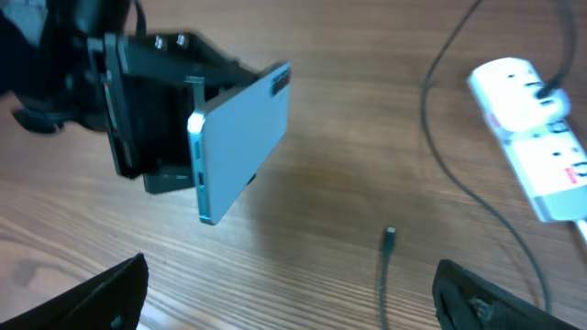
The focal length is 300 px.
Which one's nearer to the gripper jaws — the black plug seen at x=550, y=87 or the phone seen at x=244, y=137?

the phone

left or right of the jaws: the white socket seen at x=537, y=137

right

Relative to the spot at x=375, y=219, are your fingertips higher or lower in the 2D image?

lower

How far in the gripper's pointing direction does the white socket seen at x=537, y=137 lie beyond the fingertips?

25.5 centimeters

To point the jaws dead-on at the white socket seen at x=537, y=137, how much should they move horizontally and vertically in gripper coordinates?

right: 28.5 centimeters; down: 4.3 centimeters

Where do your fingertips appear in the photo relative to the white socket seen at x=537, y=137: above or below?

below

